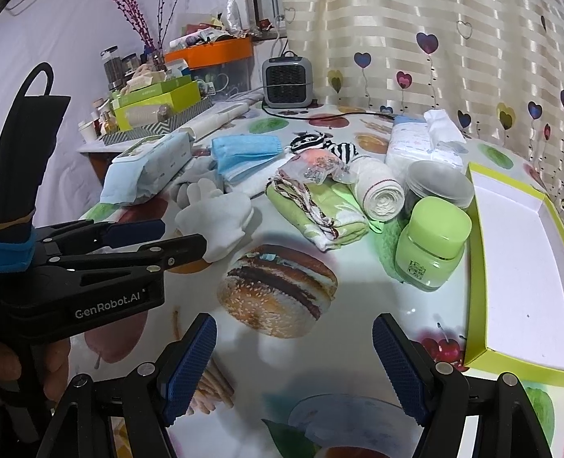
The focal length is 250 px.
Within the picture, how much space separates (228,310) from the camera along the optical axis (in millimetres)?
190

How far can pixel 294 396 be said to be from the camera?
135 millimetres

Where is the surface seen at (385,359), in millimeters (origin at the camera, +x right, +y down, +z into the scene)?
(44, 54, 89)

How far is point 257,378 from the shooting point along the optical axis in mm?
147

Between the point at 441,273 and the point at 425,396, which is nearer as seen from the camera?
the point at 425,396

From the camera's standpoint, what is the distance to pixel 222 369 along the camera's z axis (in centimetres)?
15.3

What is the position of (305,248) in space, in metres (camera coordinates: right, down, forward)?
(0.021, 0.018, 0.230)

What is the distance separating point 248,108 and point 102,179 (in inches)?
33.10

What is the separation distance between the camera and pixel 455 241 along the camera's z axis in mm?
142

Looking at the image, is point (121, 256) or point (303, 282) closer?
point (121, 256)

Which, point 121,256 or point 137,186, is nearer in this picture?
point 121,256

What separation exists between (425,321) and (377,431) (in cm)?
9.2

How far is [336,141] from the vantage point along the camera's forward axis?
0.401m

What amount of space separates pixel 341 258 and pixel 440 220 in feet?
0.305

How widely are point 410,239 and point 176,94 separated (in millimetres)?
692

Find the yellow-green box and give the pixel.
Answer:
[528,264]

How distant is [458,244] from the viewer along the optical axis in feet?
0.466

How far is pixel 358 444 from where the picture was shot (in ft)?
0.343
